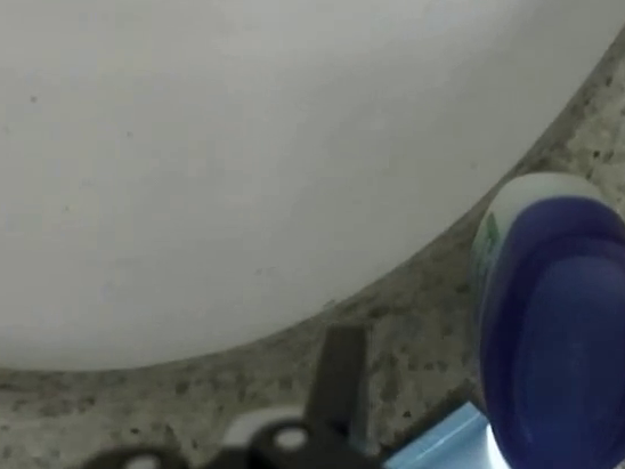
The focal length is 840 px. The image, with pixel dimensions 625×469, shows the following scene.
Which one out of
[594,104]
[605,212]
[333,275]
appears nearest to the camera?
[605,212]

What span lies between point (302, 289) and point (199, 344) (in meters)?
0.03

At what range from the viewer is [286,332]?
217mm

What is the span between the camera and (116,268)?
0.717 feet

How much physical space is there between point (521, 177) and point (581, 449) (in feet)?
0.19

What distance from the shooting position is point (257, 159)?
20.3cm

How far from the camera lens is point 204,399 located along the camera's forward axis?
0.22 m

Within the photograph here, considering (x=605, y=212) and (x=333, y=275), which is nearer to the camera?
(x=605, y=212)

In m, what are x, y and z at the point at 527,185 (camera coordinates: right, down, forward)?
(0.044, -0.010, 0.169)

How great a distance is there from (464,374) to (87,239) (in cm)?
10.0

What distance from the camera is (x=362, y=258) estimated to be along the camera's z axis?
0.21 m

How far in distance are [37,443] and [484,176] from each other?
0.453 ft

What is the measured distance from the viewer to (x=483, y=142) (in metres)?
0.20

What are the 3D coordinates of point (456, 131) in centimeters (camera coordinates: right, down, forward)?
(3.4, -2.4, 19.5)

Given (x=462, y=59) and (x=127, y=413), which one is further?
(x=127, y=413)

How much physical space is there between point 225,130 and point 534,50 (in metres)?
0.07

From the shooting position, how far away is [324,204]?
20.5 centimetres

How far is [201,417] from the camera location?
0.22 meters

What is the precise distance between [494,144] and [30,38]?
10.7cm

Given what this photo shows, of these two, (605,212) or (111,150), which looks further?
(111,150)

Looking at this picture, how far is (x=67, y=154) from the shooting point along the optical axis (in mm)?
209

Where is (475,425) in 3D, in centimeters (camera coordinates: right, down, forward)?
(4.1, 4.8, 20.4)

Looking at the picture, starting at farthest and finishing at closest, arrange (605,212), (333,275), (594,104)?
(333,275) → (594,104) → (605,212)
